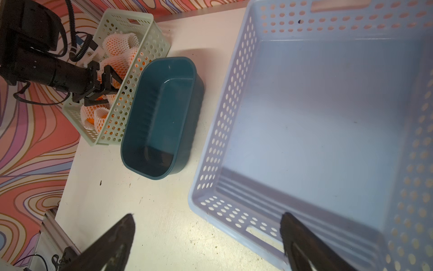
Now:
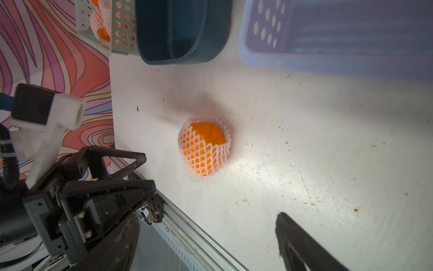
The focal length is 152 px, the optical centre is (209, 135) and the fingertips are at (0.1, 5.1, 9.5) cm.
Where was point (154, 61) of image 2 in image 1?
[132, 168]
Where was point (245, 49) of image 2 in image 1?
[191, 200]
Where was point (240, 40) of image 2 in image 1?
[189, 194]
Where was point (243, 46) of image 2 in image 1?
[190, 198]
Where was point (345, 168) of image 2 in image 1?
out of view
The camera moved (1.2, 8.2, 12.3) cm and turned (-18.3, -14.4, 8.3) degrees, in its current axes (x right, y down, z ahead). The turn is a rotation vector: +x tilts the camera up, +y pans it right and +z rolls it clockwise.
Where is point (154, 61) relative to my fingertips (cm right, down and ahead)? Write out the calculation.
Match in image 1: (132, 168)
Lens distortion: small, but non-square pixels can throw off triangulation
Depth: about 23.7 cm
Right of the camera: about -8.5 cm
Down from the camera: about -10.7 cm
From the fingertips = (right, down, depth) - fingertips = (-8.5, -10.7, 23.7) - (0.1, 5.1, 9.5) = (-8.6, -15.8, 14.2) cm
Is that point where the fingertips would close? no
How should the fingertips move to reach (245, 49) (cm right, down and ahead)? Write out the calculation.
Match in image 1: (191, 200)
Lens distortion: small, but non-square pixels can throw off triangulation
Depth: about 12.7 cm
Right of the camera: about 3.0 cm
Down from the camera: about -6.7 cm
From the fingertips = (right, down, depth) - fingertips = (3.0, -6.7, 12.7) - (0.1, 5.1, 9.5) = (2.9, -11.8, 3.2) cm
Is that point where the fingertips would close? no
